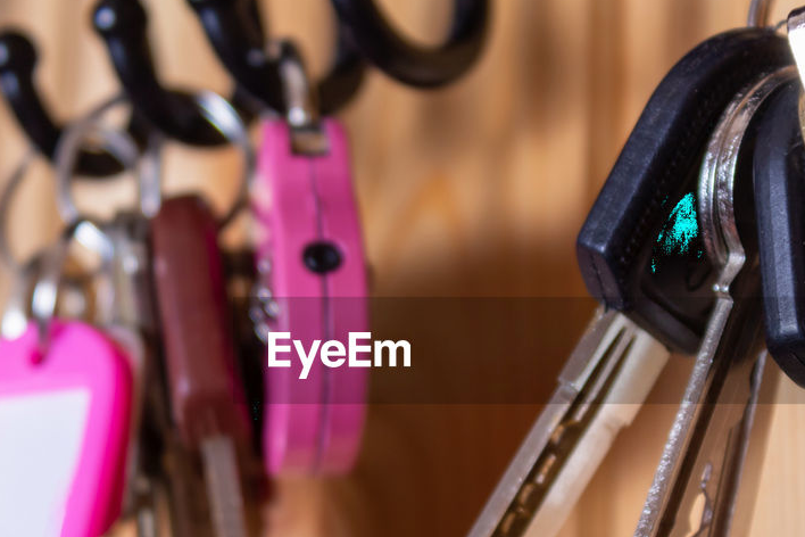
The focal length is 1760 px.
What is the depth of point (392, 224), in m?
0.232
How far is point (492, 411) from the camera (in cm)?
21.9
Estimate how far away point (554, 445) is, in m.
0.173
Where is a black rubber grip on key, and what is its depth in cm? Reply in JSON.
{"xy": [669, 191], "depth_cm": 16.6}
